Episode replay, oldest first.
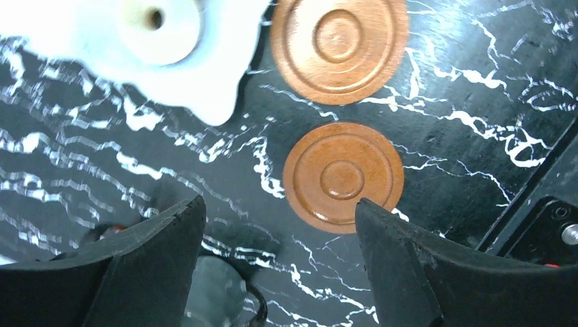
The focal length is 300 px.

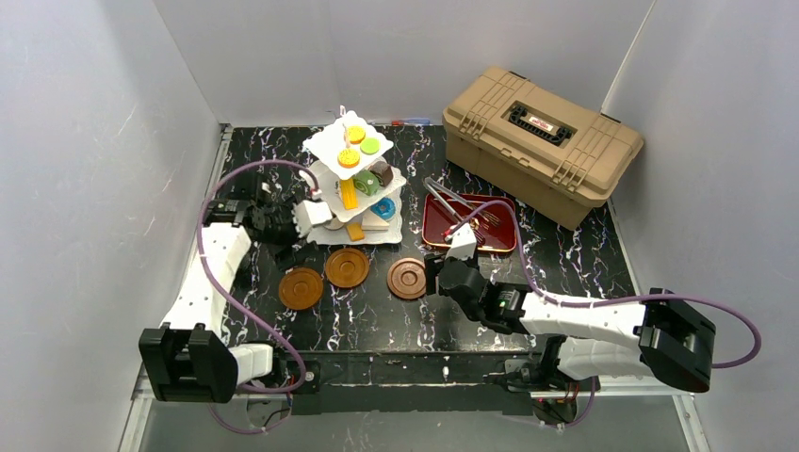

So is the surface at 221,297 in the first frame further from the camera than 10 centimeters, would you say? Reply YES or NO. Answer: YES
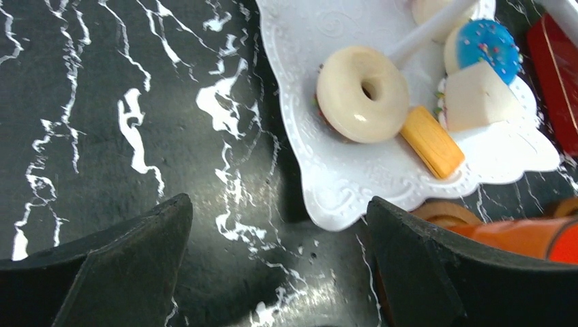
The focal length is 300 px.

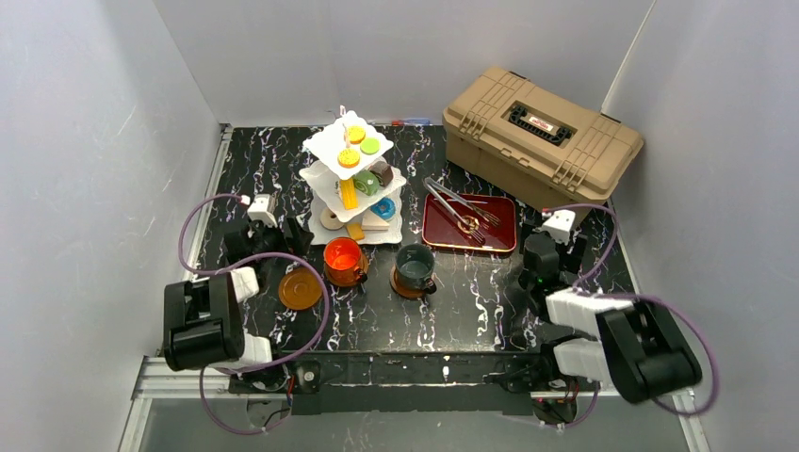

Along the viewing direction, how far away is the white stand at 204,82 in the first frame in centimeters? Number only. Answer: 25.7
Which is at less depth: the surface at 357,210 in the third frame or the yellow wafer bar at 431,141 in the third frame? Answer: surface at 357,210 in the third frame
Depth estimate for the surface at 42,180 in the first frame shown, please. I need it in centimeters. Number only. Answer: 33.4
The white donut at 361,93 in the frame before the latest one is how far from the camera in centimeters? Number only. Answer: 18.9
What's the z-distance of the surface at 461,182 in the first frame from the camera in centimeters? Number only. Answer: 26.8
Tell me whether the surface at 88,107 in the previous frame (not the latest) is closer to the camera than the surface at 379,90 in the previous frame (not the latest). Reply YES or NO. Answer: YES
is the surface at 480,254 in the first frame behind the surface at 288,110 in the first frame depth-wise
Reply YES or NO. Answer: NO
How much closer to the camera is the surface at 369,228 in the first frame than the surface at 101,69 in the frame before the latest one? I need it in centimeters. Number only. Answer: 4.9
